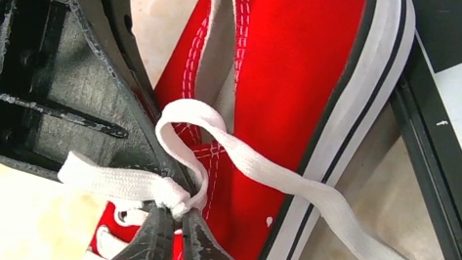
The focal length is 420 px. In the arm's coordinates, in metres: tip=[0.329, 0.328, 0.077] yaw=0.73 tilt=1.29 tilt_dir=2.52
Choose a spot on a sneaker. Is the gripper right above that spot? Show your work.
Sneaker: pixel (295, 44)
Where the gripper would land: (235, 234)
Offset right in the image: about 0.050 m
Offset up in the image: about 0.048 m
Image right, in the arm's axes = (cos(yaw), sin(yaw)) = (cos(0.73), sin(0.73)) = (0.745, 0.667)
Image up, in the arm's axes = (-sin(yaw), cos(yaw)) = (-0.667, 0.745)
Move = offset right * image right + offset up * image up = 0.050 * (0.745, 0.667) + 0.048 * (-0.667, 0.745) = (0.005, 0.069) m
Target = tip + move = (0.329, 0.328) + (0.005, 0.069) = (0.334, 0.397) m
Length of the move = sqrt(0.005^2 + 0.069^2) = 0.069 m
Lined up (within 0.02 m)? 0.069 >= 0.02, so no
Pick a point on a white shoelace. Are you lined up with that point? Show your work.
White shoelace: pixel (131, 186)
Where the gripper would land: (235, 234)
Offset right in the image: about -0.009 m
Offset up in the image: about 0.009 m
Image right, in the arm's axes = (cos(yaw), sin(yaw)) = (cos(0.73), sin(0.73)) = (0.745, 0.667)
Image up, in the arm's axes = (-sin(yaw), cos(yaw)) = (-0.667, 0.745)
Move = offset right * image right + offset up * image up = -0.009 * (0.745, 0.667) + 0.009 * (-0.667, 0.745) = (-0.013, 0.001) m
Target = tip + move = (0.329, 0.328) + (-0.013, 0.001) = (0.316, 0.329) m
Length of the move = sqrt((-0.013)^2 + 0.001^2) = 0.013 m
Lined up (within 0.02 m)? 0.013 < 0.02, so yes
